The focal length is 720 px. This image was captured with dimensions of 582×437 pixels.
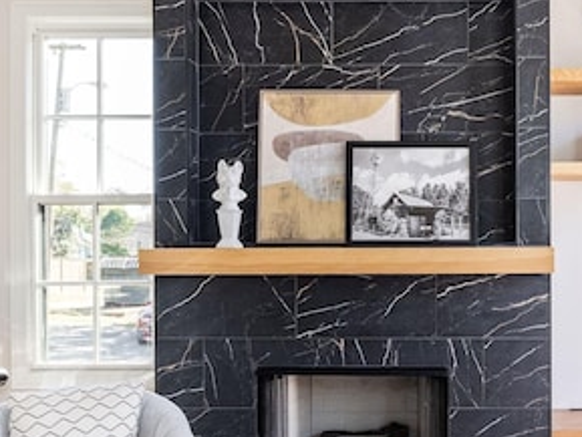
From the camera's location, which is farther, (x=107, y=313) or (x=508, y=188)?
(x=107, y=313)

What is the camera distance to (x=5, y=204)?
13.3 ft

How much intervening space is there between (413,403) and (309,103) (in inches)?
56.8

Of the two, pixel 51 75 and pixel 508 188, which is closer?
pixel 508 188

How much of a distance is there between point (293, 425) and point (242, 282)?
0.72 metres

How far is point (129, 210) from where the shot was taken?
396 cm

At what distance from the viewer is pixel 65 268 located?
4030mm

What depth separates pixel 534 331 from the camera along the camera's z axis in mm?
2890

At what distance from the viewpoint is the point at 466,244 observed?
296cm

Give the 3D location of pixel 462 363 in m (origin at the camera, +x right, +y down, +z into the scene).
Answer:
(0.72, 0.62, 2.95)

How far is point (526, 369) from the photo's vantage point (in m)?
2.89

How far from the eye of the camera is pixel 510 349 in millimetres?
2909

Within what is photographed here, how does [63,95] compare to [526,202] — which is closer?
[526,202]

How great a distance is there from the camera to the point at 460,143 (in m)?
3.06

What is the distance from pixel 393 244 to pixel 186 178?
925 mm

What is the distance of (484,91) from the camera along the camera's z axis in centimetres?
312

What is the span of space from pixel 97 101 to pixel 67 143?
0.27m

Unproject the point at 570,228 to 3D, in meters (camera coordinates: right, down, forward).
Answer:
(1.38, 0.05, 3.38)

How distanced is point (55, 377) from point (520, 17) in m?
2.92

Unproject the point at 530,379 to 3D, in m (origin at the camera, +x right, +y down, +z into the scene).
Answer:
(1.00, 0.68, 2.88)

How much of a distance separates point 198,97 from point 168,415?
1440 mm
